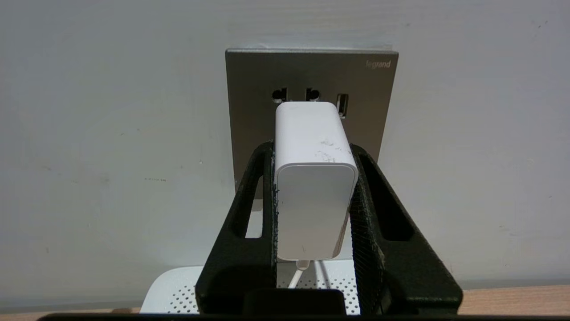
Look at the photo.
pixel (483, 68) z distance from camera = 16.3 centimeters
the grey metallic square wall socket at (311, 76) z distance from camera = 15.2 centimeters
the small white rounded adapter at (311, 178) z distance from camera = 10.6 centimeters
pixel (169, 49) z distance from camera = 14.9 centimeters
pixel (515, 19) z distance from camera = 15.1 centimeters
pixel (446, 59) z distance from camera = 15.9 centimeters
